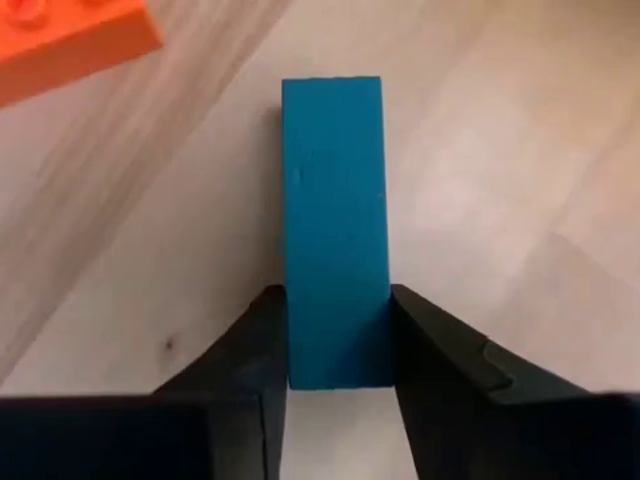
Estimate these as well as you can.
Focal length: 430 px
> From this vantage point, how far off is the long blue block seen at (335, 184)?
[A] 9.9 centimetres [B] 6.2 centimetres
A
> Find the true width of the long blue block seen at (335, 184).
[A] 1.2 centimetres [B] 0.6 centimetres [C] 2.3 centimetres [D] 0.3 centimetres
C
